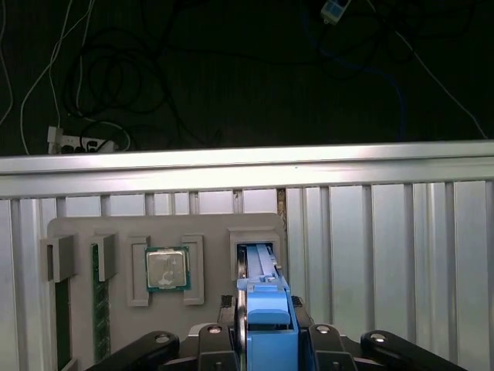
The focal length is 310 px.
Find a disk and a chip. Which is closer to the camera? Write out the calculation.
Disk: at (259, 267), depth ≈ 17.5 cm
Chip: at (166, 269), depth ≈ 25.4 cm
Comparison: 17.5 < 25.4
Answer: disk
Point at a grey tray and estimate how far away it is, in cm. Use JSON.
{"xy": [208, 232], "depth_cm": 26.6}
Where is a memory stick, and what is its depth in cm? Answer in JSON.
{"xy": [98, 309], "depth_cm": 24.5}
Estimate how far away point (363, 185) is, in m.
0.282
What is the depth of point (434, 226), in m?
0.284
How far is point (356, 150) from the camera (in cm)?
28.0
